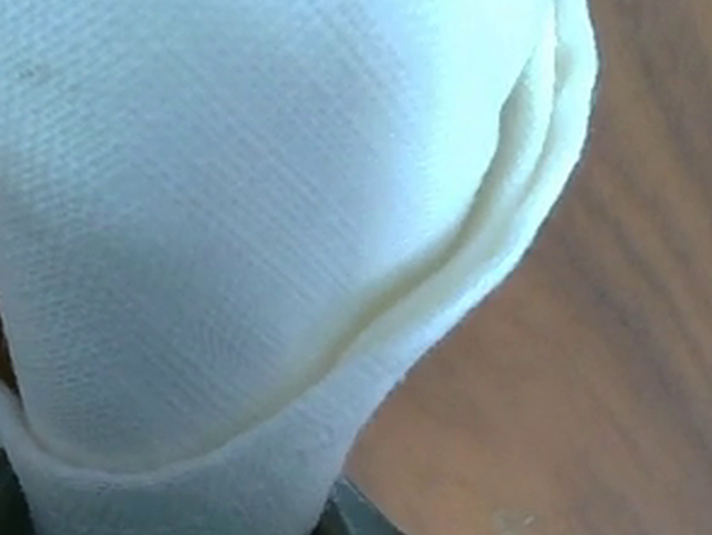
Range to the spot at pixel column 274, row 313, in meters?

Around 0.098 meters.

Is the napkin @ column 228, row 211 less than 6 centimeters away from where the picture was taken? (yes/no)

No.

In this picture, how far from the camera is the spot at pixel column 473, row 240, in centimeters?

The spot at pixel column 473, row 240 sits about 10.8 centimeters away.

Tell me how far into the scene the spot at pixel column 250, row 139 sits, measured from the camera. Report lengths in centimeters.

I'd estimate 8.5 centimeters.

